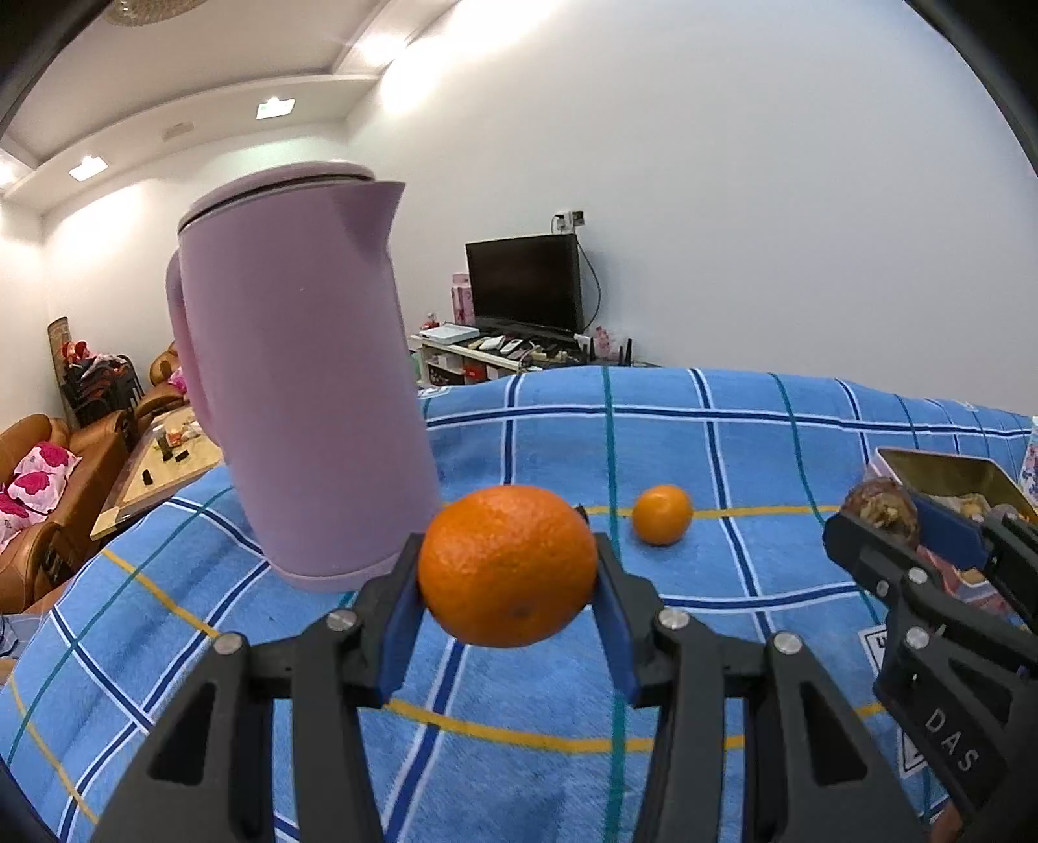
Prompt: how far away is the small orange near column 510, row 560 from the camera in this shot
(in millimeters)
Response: It's roughly 87 mm from the lens.

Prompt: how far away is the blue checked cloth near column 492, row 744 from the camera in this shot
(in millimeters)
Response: It's roughly 129 mm from the lens.

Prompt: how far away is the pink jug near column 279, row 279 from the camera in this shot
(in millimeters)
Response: It's roughly 144 mm from the lens.

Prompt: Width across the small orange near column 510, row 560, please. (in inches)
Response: Roughly 1.8 in.

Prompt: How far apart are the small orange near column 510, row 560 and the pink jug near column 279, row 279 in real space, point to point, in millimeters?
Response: About 153 mm.

